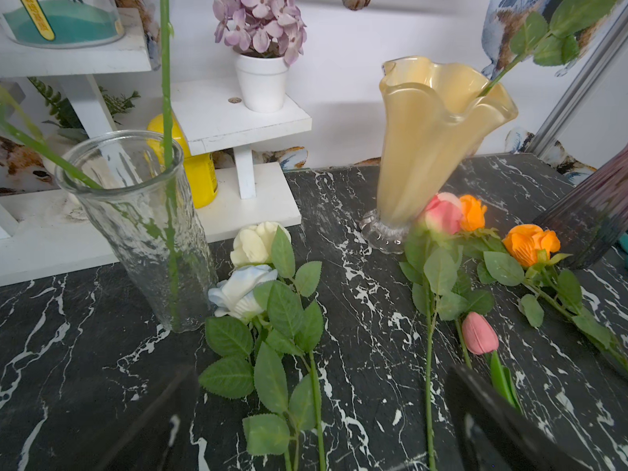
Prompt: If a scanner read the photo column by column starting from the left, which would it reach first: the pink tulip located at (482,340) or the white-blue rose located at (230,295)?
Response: the white-blue rose

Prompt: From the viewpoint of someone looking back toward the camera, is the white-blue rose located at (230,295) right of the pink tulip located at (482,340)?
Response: yes

